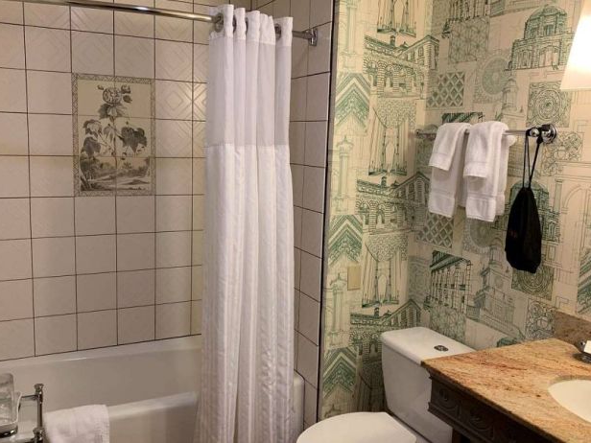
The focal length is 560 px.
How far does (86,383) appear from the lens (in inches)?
107

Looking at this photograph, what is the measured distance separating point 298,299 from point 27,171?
4.54 ft

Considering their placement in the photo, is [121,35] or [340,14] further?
[121,35]

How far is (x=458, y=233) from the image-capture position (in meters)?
2.26

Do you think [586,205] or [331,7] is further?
[331,7]

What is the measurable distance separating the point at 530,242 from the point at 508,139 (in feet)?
1.21

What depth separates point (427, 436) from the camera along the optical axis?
214 cm

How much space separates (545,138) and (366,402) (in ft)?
4.34

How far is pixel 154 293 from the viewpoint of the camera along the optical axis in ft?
9.54

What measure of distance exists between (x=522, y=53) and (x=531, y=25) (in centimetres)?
9

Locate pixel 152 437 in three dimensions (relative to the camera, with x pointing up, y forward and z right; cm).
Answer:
(-87, 222, -57)

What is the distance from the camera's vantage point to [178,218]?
2898 mm

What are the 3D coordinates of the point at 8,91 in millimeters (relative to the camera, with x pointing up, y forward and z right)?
(583, 2477, -1289)

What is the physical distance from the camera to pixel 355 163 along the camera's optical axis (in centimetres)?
227

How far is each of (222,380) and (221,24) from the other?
4.42 feet

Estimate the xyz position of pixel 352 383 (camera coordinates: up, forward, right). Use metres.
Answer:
(-0.70, 2.40, 0.25)

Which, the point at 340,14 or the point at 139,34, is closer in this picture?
the point at 340,14

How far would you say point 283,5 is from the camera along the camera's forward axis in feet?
8.26

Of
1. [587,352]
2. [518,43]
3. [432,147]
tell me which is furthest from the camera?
[432,147]

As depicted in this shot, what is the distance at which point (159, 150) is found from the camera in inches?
110

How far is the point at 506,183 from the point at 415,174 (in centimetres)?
47

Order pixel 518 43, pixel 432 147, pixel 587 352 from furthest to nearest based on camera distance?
pixel 432 147
pixel 518 43
pixel 587 352

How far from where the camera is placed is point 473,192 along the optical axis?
204 centimetres
